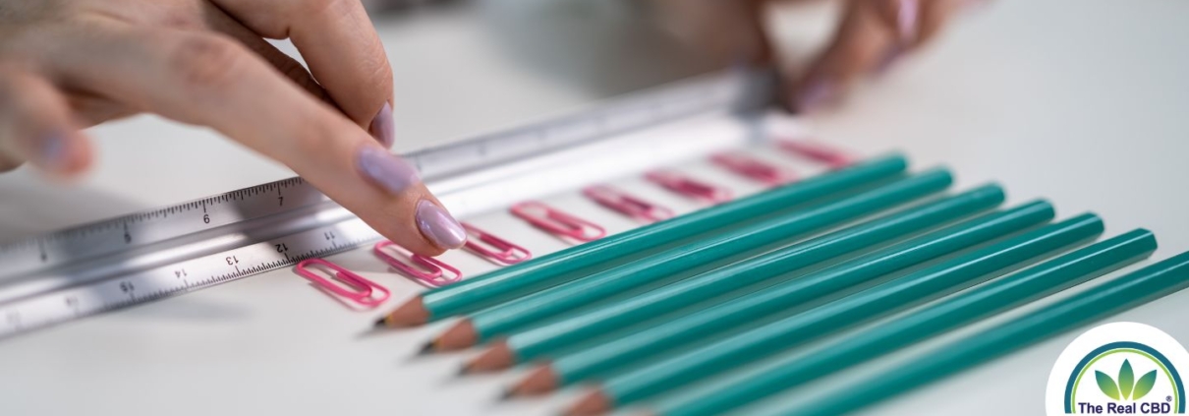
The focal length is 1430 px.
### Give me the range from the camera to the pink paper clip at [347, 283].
34.6 centimeters, roughly.

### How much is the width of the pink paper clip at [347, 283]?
Roughly 0.6 centimeters.

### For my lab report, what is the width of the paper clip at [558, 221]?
Around 0.6 centimeters, I'd say.

